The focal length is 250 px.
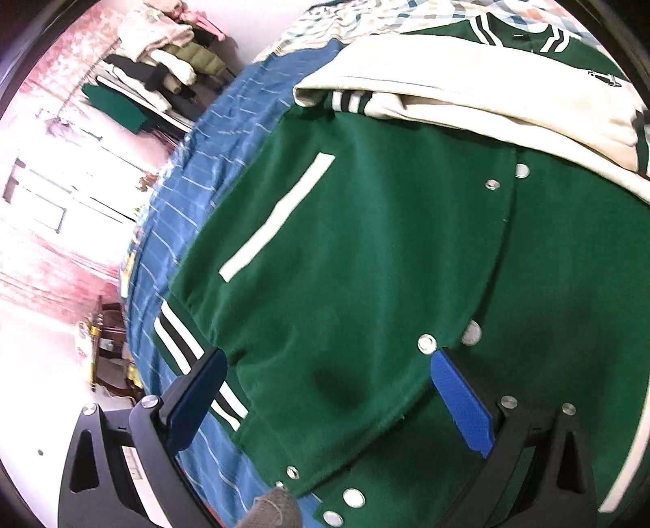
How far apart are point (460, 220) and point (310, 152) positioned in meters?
0.162

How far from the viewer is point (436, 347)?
0.120 metres

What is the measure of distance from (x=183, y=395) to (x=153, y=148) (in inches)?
64.92

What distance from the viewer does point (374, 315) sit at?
0.141 m

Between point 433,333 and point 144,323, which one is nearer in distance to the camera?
point 433,333

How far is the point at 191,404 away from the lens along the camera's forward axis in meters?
0.071

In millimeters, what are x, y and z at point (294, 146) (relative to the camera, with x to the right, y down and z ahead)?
(-34, -140, 243)

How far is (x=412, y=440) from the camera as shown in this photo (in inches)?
4.20

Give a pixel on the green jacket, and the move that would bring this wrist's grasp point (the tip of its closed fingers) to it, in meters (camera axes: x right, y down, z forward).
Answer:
[366, 244], offset (0.026, -0.054, 0.025)

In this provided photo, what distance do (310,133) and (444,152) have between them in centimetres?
15.0

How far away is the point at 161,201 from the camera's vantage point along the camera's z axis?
47.9 centimetres

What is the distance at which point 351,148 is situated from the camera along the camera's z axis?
196mm

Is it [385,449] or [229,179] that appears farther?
[229,179]

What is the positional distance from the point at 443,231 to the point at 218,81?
6.534ft

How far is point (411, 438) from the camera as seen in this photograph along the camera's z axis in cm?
10.7

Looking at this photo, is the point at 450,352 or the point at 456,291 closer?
the point at 450,352

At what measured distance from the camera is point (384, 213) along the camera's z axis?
0.514 feet

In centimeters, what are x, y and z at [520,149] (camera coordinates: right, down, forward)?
(14.2, -9.2, 12.2)
